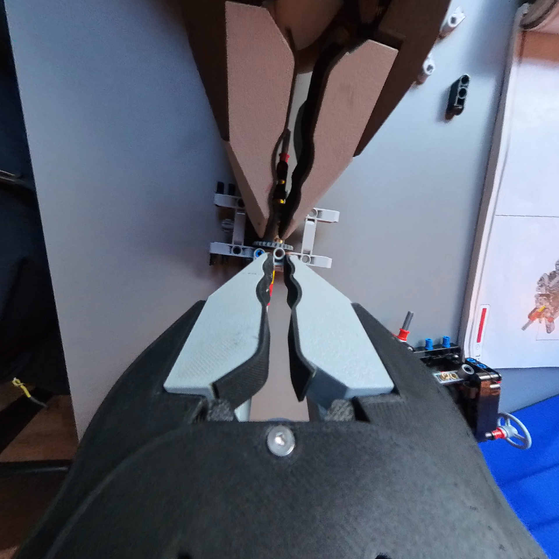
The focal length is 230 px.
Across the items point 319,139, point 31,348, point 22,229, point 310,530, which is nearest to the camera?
point 310,530

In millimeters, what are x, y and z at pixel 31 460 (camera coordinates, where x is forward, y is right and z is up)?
(925, -980, -712)

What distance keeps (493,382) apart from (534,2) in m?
0.261

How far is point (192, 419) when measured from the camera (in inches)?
2.25

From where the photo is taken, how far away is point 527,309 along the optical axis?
203mm

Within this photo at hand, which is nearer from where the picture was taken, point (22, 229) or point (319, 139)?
point (319, 139)

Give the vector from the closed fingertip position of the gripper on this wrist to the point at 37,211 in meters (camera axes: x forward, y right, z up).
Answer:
(0.049, -0.208, 0.044)

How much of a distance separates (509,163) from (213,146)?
0.221m

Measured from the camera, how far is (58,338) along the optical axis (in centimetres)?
26.9

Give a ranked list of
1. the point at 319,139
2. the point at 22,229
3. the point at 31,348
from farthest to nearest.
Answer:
the point at 31,348 > the point at 22,229 > the point at 319,139

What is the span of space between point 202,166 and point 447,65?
189mm

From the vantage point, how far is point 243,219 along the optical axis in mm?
159

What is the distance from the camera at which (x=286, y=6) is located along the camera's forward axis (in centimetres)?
8.9

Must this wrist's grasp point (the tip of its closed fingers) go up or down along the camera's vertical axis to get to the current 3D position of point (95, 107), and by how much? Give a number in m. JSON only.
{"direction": "up", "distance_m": 0.100}

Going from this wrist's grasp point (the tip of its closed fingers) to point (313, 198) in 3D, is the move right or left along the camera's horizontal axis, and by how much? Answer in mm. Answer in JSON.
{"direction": "right", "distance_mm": 19}

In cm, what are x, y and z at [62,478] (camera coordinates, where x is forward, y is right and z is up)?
(23.5, -21.8, -20.0)

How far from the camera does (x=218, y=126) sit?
0.098 m

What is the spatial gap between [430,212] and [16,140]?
34.5 cm

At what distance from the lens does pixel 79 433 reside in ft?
0.644

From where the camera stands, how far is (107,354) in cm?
18.6

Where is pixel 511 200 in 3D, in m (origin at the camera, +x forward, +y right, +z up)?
(0.183, 0.181, 0.062)

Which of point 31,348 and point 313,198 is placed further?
point 31,348

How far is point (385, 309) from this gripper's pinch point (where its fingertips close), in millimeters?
108

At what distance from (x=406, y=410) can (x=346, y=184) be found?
15.9 cm

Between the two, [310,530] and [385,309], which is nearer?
[310,530]

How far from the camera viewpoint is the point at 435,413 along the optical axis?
0.059 meters

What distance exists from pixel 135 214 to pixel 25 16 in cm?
12.8
